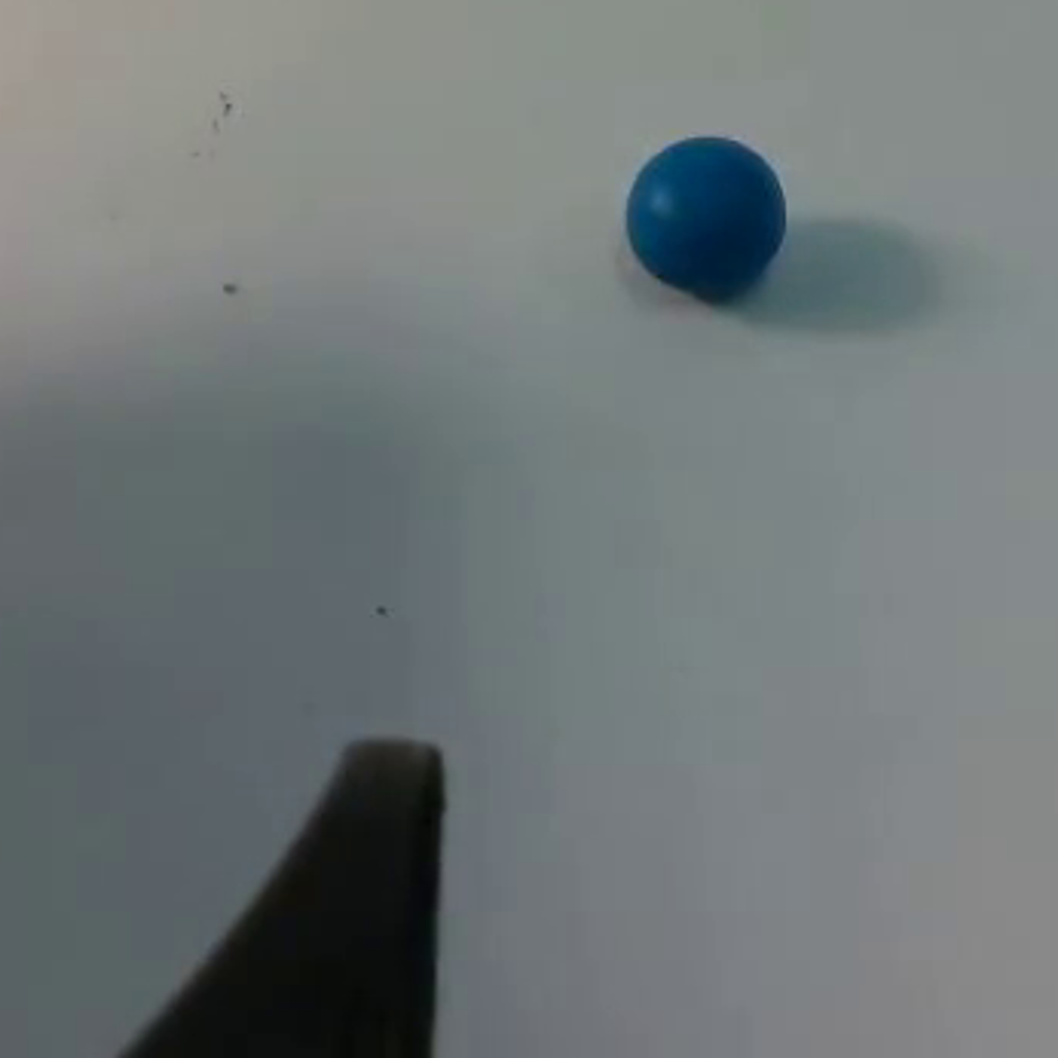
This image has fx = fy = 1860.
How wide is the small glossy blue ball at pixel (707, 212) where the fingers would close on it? approx. 4.5 cm
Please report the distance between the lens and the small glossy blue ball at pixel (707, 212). approx. 50.7 cm
